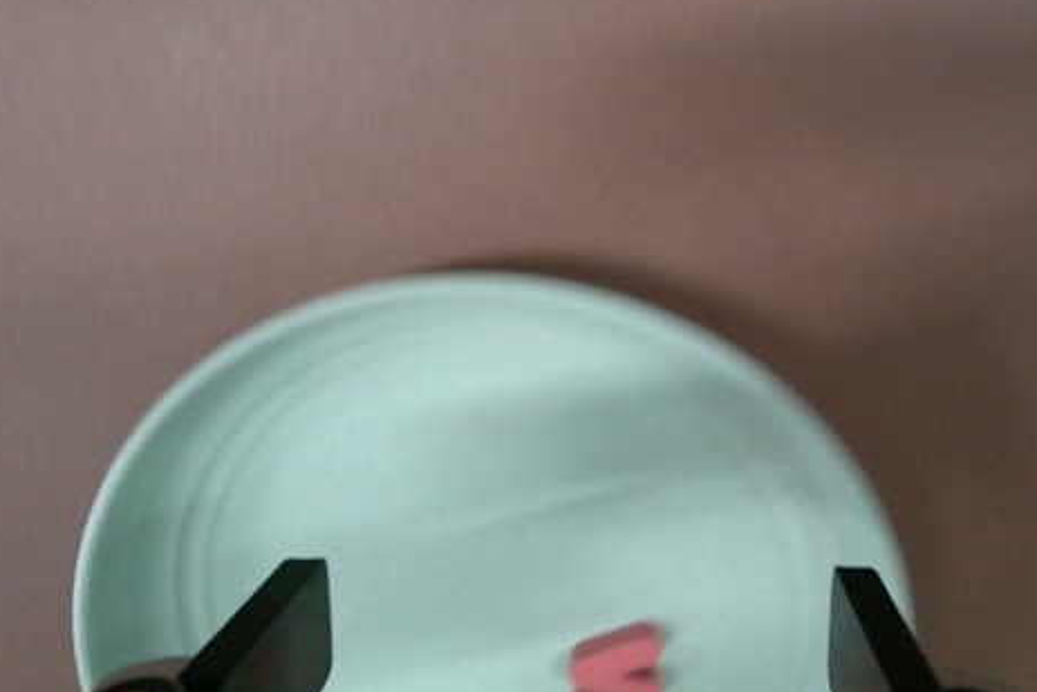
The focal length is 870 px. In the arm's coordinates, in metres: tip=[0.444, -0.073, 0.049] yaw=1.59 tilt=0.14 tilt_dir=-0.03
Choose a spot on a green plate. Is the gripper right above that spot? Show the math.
Green plate: at (527, 464)
Spot straight below the gripper: (596, 481)
Offset right in the picture: about -0.017 m
Offset up in the picture: about 0.005 m
Picture right, in the arm's axes = (cos(yaw), sin(yaw)) = (cos(1.59), sin(1.59)) = (-0.019, 1.000)
Picture up, in the arm's axes = (-sin(yaw), cos(yaw)) = (-1.000, -0.019)
Move = offset right * picture right + offset up * picture up = -0.017 * (-0.019, 1.000) + 0.005 * (-1.000, -0.019) = (-0.005, -0.017) m
Target = tip + move = (0.444, -0.073) + (-0.005, -0.017) = (0.439, -0.090) m
Length of the move = sqrt((-0.005)^2 + (-0.017)^2) = 0.018 m
Lined up (within 0.02 m)? 0.018 < 0.02, so yes
